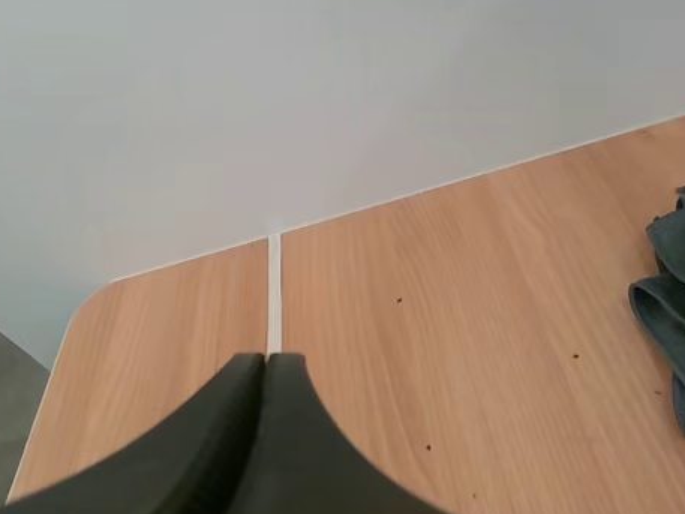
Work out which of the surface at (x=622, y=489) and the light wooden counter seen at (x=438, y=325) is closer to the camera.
surface at (x=622, y=489)
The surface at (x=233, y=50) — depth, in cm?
41.3
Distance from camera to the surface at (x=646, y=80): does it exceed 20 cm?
yes
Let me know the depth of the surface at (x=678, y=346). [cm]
34.2
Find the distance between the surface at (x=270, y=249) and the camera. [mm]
539
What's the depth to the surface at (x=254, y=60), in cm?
42.0
